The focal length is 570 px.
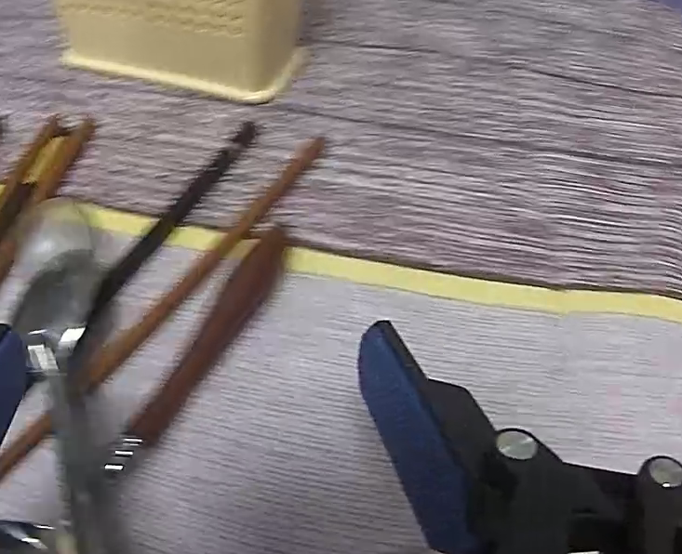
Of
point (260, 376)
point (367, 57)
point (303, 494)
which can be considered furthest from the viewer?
point (367, 57)

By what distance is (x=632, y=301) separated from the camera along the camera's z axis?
20.4 centimetres

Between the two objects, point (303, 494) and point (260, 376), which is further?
point (260, 376)

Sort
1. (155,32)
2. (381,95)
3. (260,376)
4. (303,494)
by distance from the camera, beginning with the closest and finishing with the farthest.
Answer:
(303,494) < (260,376) < (155,32) < (381,95)

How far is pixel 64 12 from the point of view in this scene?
26.0 cm

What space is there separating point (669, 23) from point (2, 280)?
19.59 inches

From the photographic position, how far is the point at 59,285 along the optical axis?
0.177m

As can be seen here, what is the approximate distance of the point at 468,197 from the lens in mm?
237

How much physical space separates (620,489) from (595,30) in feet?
1.227

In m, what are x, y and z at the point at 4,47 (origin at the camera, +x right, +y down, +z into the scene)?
(-0.210, -0.143, 0.295)

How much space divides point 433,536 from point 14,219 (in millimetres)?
196

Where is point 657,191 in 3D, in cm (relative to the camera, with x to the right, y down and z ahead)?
(15.7, -3.3, 24.7)

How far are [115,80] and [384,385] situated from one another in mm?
243

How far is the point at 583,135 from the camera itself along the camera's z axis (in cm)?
27.1

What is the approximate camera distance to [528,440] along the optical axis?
0.089 m

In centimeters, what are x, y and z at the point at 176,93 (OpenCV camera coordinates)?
(-8.2, -9.3, 27.1)

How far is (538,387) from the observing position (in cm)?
18.0

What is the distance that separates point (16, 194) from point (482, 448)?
0.675 feet

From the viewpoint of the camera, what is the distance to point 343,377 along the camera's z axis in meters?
0.179

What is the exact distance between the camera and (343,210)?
227 mm

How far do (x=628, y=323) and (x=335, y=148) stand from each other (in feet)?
0.481

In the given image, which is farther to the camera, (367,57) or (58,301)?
(367,57)

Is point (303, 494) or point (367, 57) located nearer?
point (303, 494)
